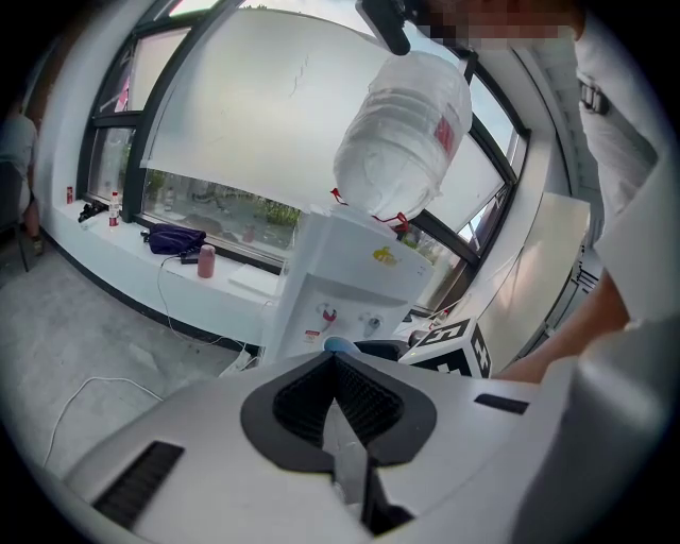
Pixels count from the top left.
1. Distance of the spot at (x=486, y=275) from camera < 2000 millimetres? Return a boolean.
true
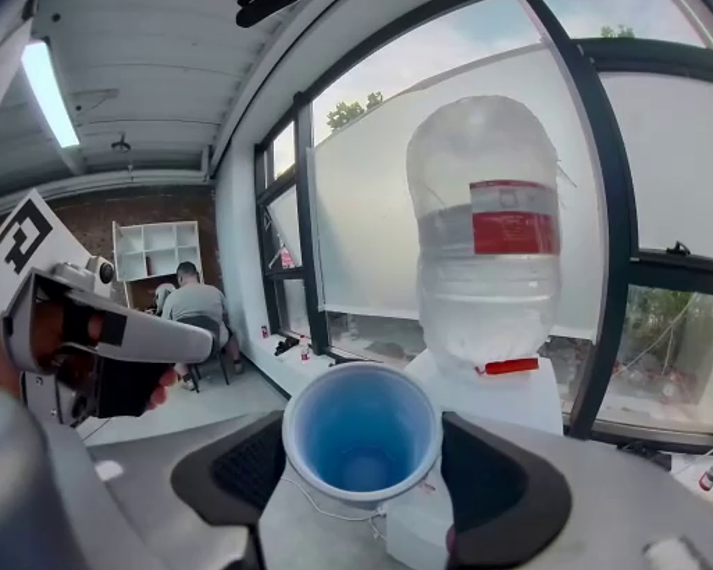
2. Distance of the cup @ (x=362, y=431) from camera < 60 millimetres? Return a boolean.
false
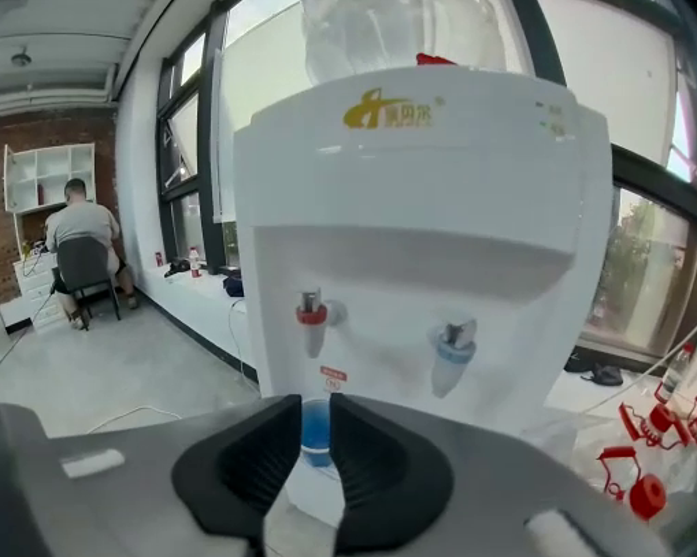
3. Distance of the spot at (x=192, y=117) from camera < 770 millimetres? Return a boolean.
false
